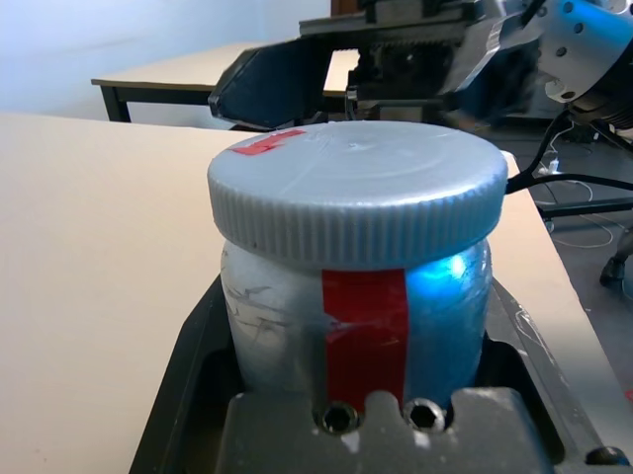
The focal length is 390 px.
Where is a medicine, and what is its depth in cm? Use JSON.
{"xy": [354, 224], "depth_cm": 6.1}
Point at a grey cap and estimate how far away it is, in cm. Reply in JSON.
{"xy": [341, 195], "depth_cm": 6.3}
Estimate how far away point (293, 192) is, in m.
0.07
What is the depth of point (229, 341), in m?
0.08
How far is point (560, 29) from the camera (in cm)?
21.5
